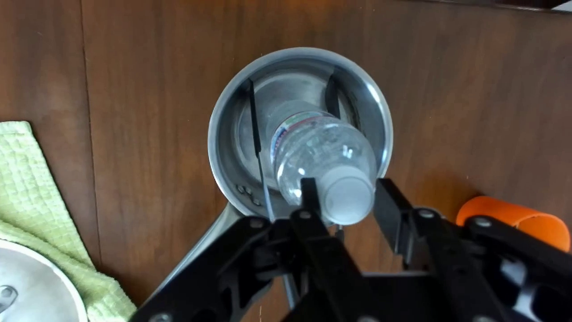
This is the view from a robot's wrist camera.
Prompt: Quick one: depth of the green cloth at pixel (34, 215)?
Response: 0.338 m

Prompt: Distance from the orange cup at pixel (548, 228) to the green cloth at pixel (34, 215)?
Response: 0.518 m

